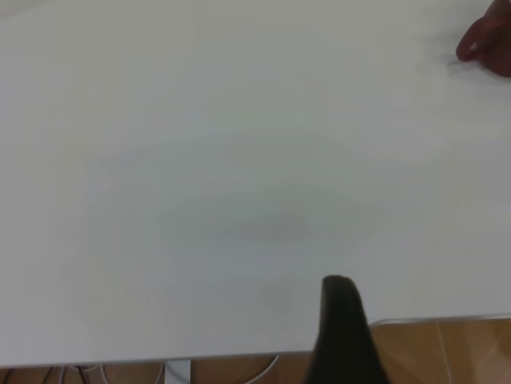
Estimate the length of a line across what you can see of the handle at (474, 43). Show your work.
Physical size: about 5.6 cm
Edge pixels: (461, 61), (494, 18)
Size in pixels = sqrt((494 - 461)^2 + (61 - 18)^2) = 54 px
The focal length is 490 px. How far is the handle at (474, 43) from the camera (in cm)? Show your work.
Distance = focal length * physical size / size in pixels = 490 * 5.6 / 54 = 50.8 cm
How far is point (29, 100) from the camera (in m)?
0.554
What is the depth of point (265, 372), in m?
1.194
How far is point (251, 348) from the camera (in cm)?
42.7
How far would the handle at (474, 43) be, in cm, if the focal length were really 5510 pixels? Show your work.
Distance = focal length * physical size / size in pixels = 5510 * 5.6 / 54 = 571.4 cm
